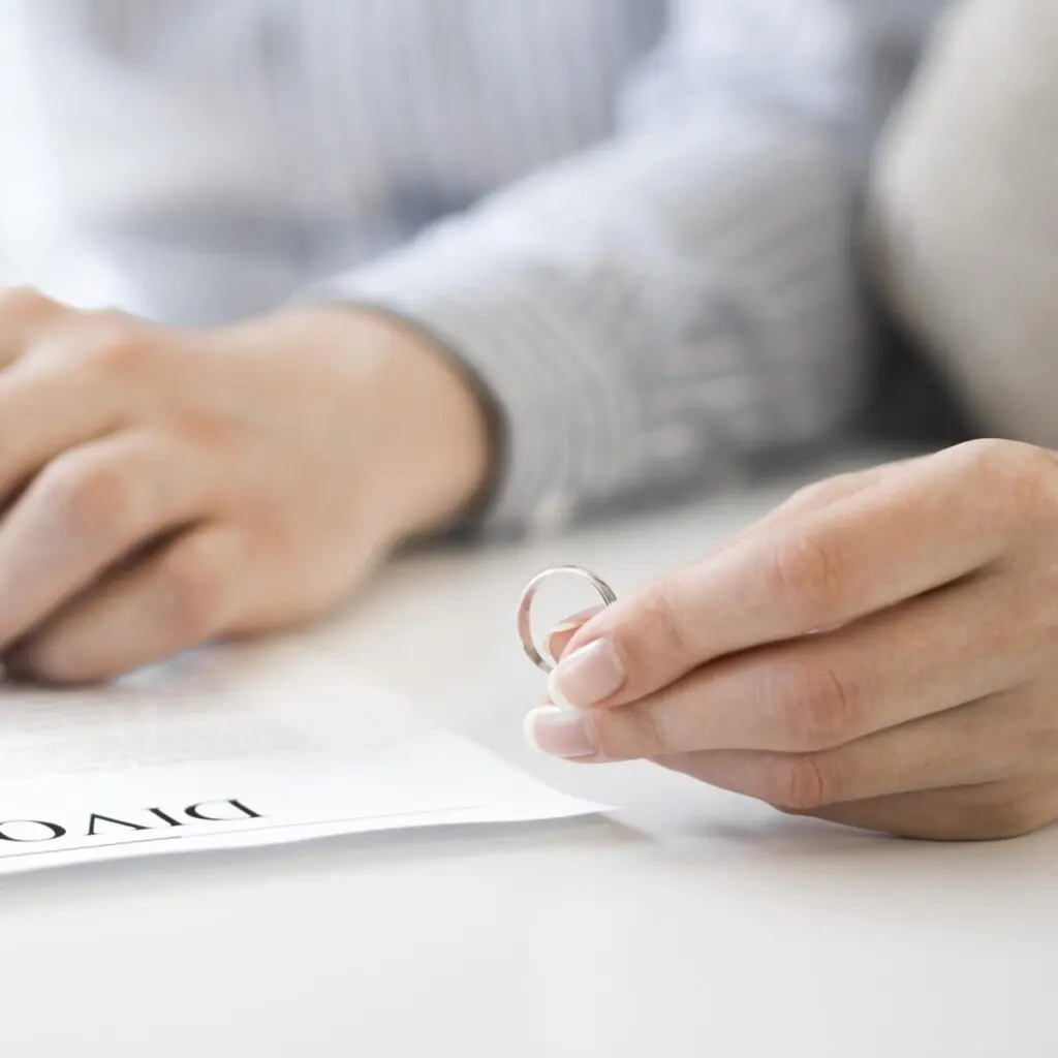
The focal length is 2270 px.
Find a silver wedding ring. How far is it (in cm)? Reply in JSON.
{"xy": [532, 595], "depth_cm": 43.9}
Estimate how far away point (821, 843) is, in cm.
40.4
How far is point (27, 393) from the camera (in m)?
0.49
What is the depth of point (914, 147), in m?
0.59
